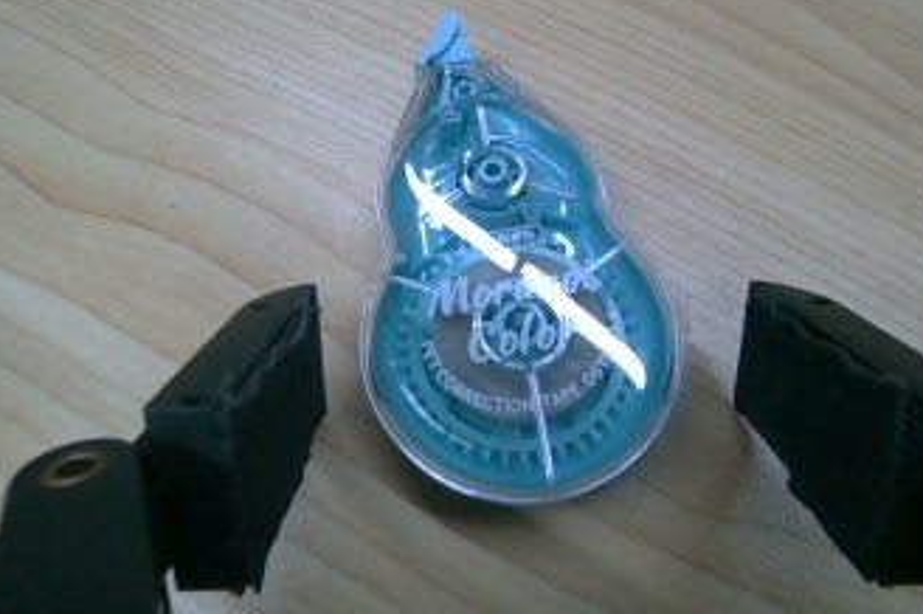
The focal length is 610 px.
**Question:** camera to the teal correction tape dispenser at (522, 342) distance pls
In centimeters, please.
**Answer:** 9.4

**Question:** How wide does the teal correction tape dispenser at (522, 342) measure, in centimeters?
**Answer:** 4.7

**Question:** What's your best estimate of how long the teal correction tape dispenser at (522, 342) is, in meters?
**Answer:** 0.070

